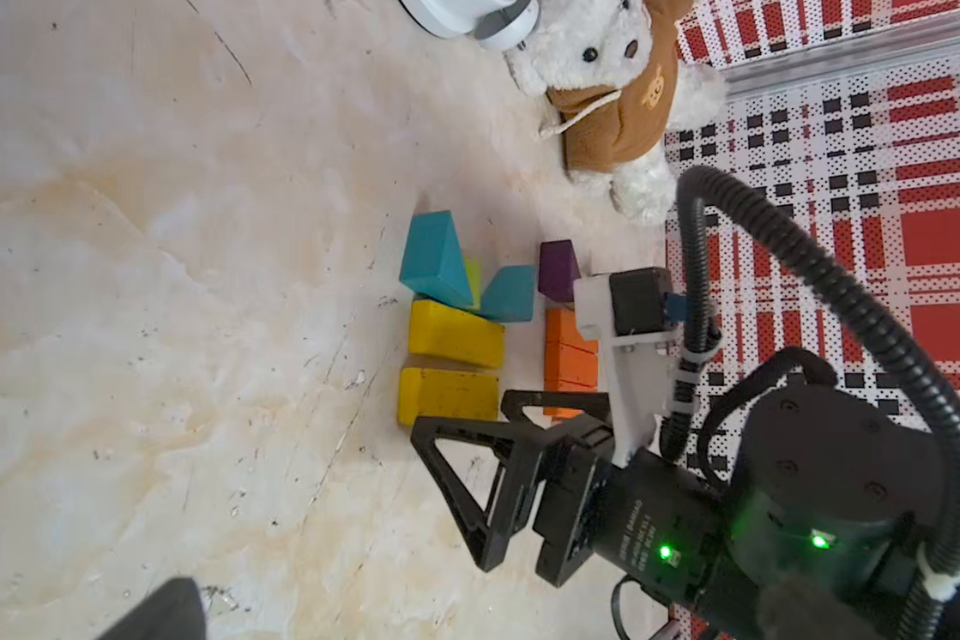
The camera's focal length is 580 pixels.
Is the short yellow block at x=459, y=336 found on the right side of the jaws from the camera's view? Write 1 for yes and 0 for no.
0
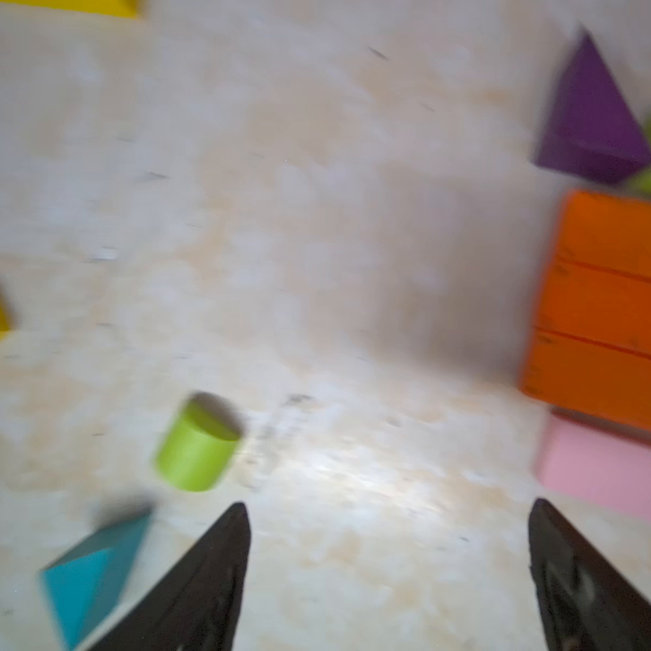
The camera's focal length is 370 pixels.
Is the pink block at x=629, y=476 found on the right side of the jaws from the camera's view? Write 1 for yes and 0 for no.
1
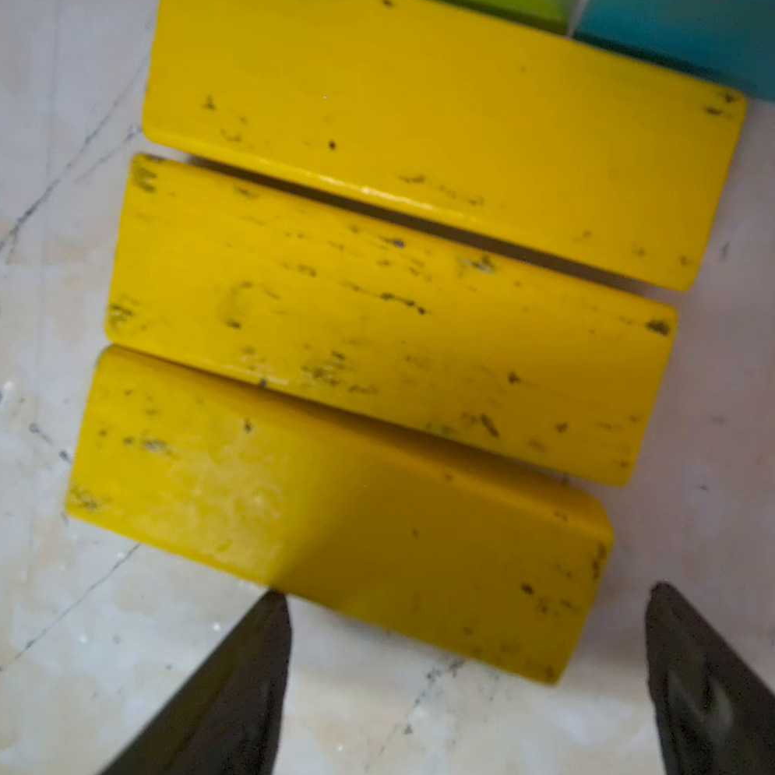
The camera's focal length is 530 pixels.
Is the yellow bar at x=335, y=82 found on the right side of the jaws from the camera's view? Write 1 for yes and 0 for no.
0
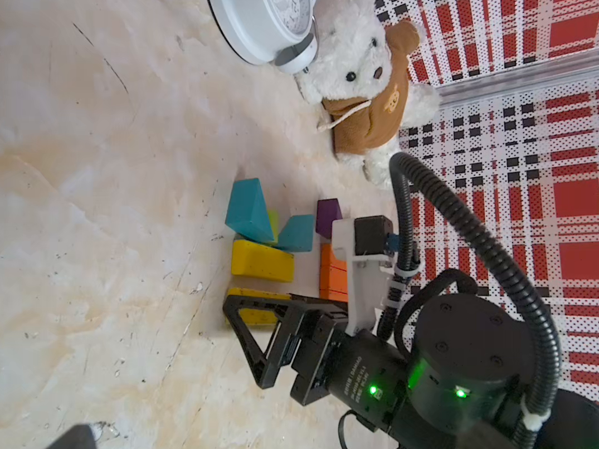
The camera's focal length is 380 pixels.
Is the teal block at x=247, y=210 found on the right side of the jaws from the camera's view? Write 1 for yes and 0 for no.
0
